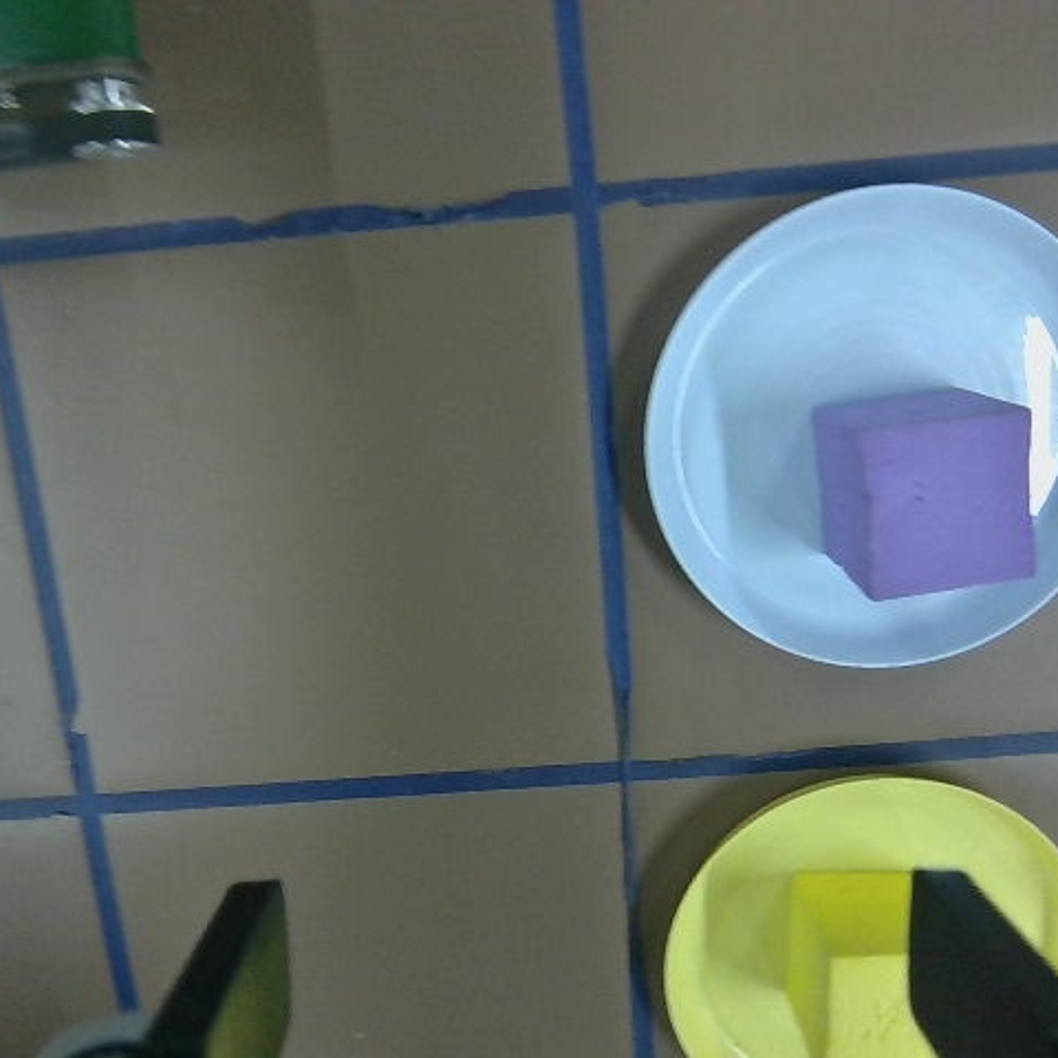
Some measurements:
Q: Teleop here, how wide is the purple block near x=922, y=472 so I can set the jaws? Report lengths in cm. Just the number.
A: 7.7
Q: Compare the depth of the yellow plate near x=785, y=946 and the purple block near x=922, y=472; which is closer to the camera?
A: purple block
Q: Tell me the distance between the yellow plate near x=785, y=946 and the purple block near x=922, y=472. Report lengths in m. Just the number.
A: 0.236
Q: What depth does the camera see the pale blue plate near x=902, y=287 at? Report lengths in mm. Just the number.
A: 402
